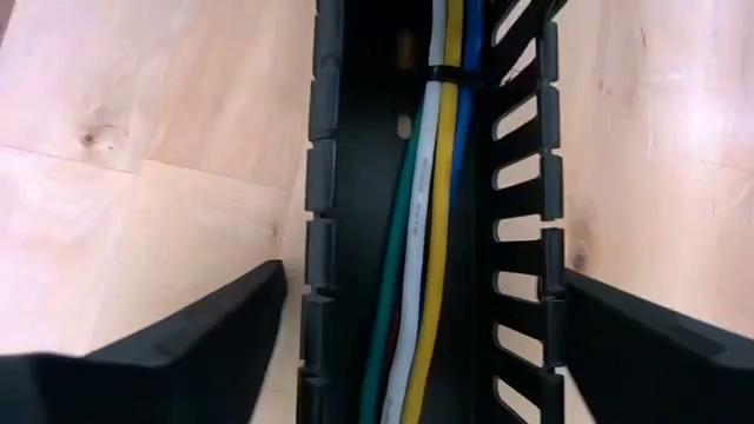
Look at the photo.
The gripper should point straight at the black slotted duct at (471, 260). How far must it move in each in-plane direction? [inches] Right: 0.7 in; up: 0.1 in
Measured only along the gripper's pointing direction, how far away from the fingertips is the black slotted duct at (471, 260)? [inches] 0.3 in
